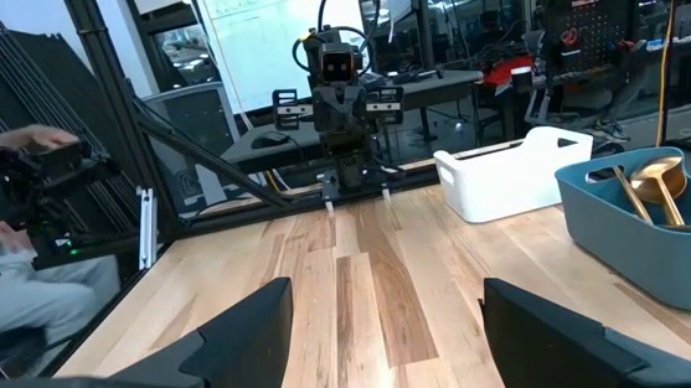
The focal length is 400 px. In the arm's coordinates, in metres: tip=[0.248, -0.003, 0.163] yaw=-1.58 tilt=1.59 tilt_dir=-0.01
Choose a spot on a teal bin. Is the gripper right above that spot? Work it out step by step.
Teal bin: pixel (684, 265)
Going straight down, the gripper lands: below the picture
Error right in the picture ≈ 0.217 m
Error up in the picture ≈ 0.176 m
Picture right, in the arm's axes = (cos(yaw), sin(yaw)) = (cos(-1.58), sin(-1.58)) = (-0.009, -1.000)
Picture up, in the arm's axes = (-sin(yaw), cos(yaw)) = (1.000, -0.009)
Move = error right · picture right + error up · picture up = 0.217 · (-0.009, -1.000) + 0.176 · (1.000, -0.009) = (0.174, -0.219) m
New position = tip + move = (0.248, -0.003) + (0.174, -0.219) = (0.422, -0.222) m
Length of the move = √(0.174² + (-0.219)²) = 0.280 m
Lined up (within 0.02 m)? 0.280 ≥ 0.02, so no
